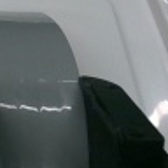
What's the z-distance of the spot at pixel 69,72 from the camera? Tell me briefly.
Answer:
About 108mm.
The spot at pixel 86,148 and the spot at pixel 114,93: distance? Tell me briefly.
Answer:
Close to 15mm.
dist the spot at pixel 69,72 to the spot at pixel 69,79? Tell me briefly.
Answer:
Straight line: 3mm.
Where along the depth axis is the spot at pixel 69,79, counting from the camera? Tell me briefly.
Answer:
The depth is 105mm.
Give me the depth of the spot at pixel 86,148. Tell me briefly.
Answer:
The spot at pixel 86,148 sits about 93mm away.
How far off is the spot at pixel 114,93 from whoever took this picture? Tell me briefly.
Answer:
Somewhere near 98mm.
I want to know how far the spot at pixel 2,161 is from the spot at pixel 14,114. Tell me briefly.
Answer:
The distance is about 12mm.
